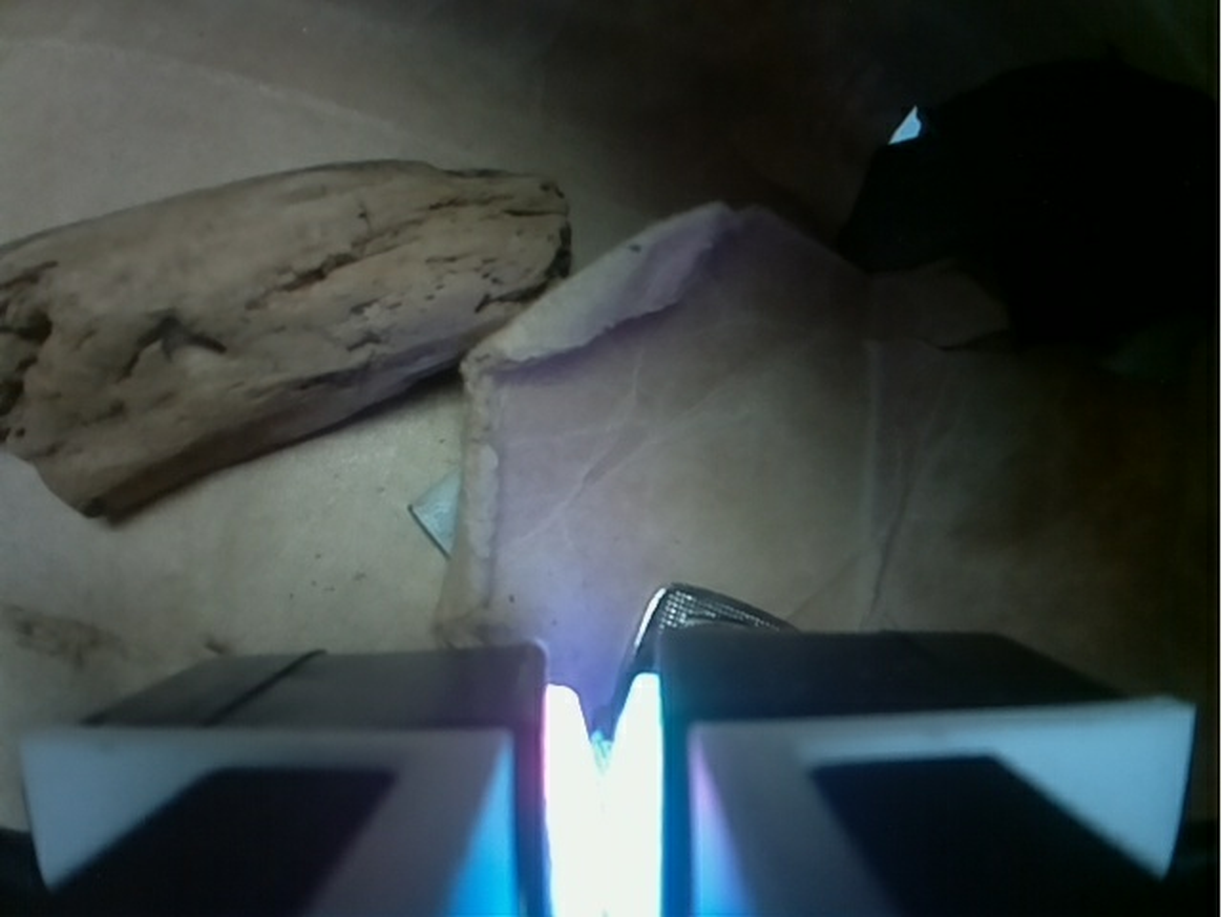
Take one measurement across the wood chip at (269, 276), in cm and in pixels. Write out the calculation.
True size ≈ 2.5 cm
Endpoints: (244, 180), (312, 434)
Size in pixels = √((312 − 244)² + (434 − 180)²) = 263 px
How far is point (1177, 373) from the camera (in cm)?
6.1
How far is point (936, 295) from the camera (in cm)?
7.9
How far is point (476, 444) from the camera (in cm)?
6.7
